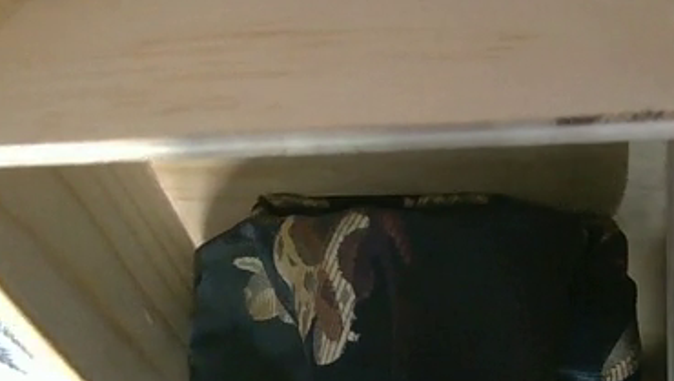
The surface at column 423, row 2 — depth, in centimeters?
Answer:
10.8 centimeters
Is the surface at column 152, row 243 at less than 41 centimeters from the camera?
Answer:
Yes
Which one is deeper in the image, the surface at column 496, row 226 or the surface at column 177, row 234?
Answer:
The surface at column 177, row 234
Between the surface at column 177, row 234 and the surface at column 68, row 259, how far is it, in centimeters?
Answer:
3.5 centimeters
Find the depth of the surface at column 68, row 259. I need it in centimeters.
Answer:
14.8 centimeters
